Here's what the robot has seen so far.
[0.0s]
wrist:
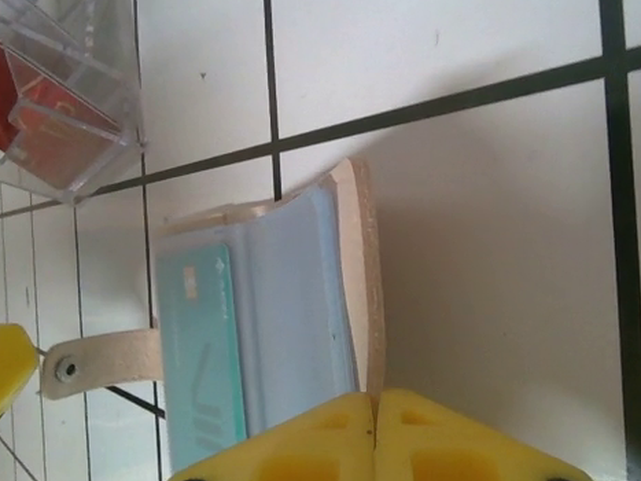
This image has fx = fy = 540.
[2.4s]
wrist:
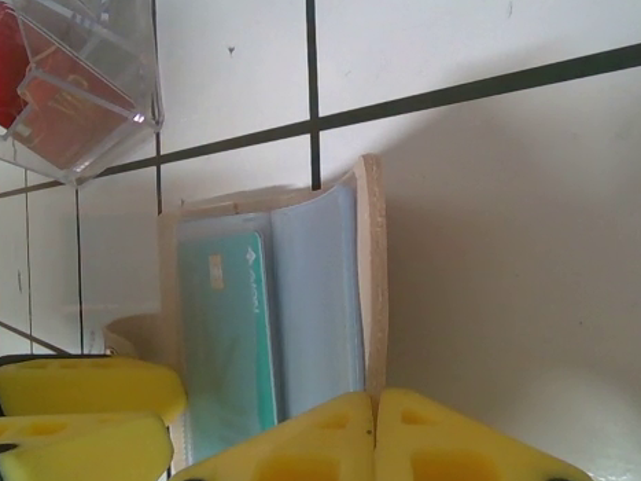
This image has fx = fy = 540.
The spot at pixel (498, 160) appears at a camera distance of 11.0 centimetres.
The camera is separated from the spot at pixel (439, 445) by 7.1 centimetres.
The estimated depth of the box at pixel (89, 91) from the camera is 21.4 centimetres.
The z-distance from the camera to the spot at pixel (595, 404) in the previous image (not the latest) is 9.2 centimetres.
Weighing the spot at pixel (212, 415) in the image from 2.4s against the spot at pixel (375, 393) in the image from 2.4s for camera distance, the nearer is the spot at pixel (375, 393) in the image from 2.4s.
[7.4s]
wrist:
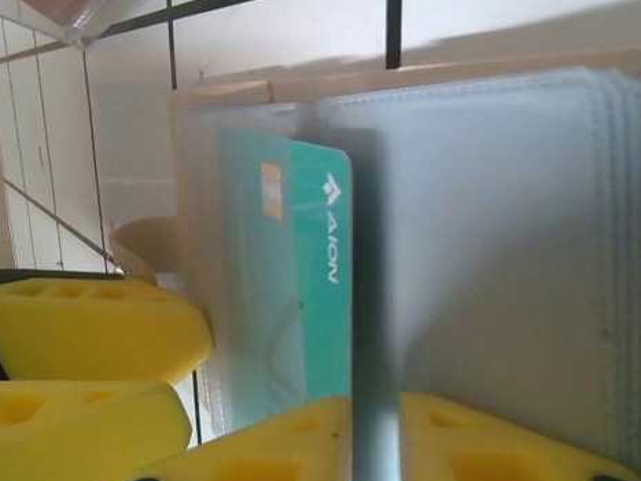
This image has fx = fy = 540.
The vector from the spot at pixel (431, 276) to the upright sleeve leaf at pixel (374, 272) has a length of 1.3 centimetres.
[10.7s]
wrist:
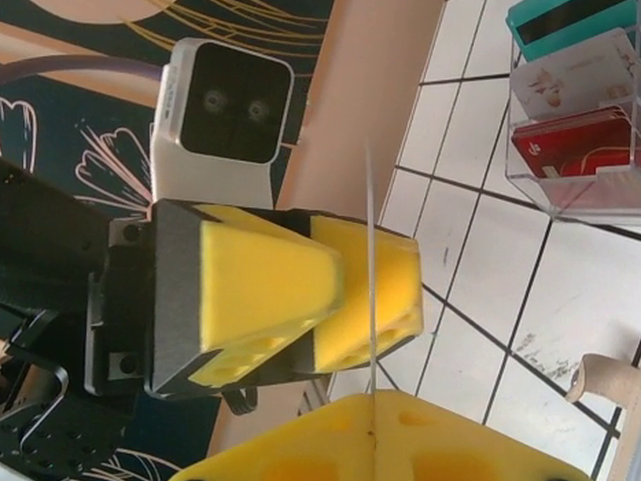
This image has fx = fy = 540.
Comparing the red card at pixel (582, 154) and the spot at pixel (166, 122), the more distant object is the red card at pixel (582, 154).
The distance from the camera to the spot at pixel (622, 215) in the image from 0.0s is 8.7 centimetres.
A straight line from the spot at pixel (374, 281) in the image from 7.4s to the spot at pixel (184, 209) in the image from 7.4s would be 9.0 centimetres long.
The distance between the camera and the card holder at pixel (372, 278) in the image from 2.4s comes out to 10.4 centimetres.
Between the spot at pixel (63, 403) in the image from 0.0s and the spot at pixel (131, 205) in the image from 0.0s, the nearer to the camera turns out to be the spot at pixel (131, 205) in the image from 0.0s.
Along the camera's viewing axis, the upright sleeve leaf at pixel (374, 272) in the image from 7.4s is 9.3 centimetres out.
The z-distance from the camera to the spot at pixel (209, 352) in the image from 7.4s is 15.7 centimetres.
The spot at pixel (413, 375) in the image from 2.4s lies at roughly 13.0 centimetres from the camera.
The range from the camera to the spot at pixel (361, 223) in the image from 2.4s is 10.9 centimetres.
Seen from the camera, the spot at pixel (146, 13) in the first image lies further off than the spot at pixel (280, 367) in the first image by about 8.8 centimetres.
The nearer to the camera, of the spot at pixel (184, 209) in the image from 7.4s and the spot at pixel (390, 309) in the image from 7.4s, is the spot at pixel (390, 309) in the image from 7.4s.
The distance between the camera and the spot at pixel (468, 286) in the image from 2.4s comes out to 11.7 centimetres.
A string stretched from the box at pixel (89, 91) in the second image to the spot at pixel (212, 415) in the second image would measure 13.0 centimetres.
